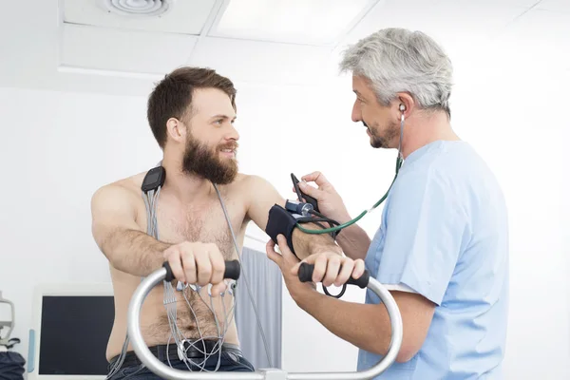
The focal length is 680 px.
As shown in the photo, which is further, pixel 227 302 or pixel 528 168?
pixel 528 168

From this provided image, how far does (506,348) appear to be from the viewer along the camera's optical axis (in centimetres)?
448

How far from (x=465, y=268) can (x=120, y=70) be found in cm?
308

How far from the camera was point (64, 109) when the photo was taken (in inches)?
169

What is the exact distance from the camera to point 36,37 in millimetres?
3461

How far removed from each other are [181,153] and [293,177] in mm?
532

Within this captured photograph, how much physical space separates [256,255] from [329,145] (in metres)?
1.49

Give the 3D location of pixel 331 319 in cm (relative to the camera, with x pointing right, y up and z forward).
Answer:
(9, -26, 137)

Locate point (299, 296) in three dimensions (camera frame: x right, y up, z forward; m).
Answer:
(0.03, -0.23, 1.43)

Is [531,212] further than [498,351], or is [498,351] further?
[531,212]

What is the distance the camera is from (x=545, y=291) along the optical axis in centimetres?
455

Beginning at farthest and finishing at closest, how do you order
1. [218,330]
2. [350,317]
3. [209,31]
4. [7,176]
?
1. [7,176]
2. [209,31]
3. [218,330]
4. [350,317]

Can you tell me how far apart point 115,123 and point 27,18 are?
3.93 feet

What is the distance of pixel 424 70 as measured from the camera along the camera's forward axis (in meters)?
1.56

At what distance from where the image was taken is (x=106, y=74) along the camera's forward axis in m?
4.04

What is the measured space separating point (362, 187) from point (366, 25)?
59.1 inches

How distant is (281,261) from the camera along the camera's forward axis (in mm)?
1463

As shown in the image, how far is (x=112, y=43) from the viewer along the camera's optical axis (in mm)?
3592

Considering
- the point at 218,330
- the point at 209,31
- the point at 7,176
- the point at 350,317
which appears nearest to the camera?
the point at 350,317

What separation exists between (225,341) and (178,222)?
0.38 metres

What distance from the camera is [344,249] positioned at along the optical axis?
1.91 metres

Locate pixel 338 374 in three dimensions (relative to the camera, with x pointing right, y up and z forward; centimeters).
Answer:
(8, -28, 102)

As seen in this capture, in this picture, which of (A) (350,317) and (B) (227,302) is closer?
(A) (350,317)
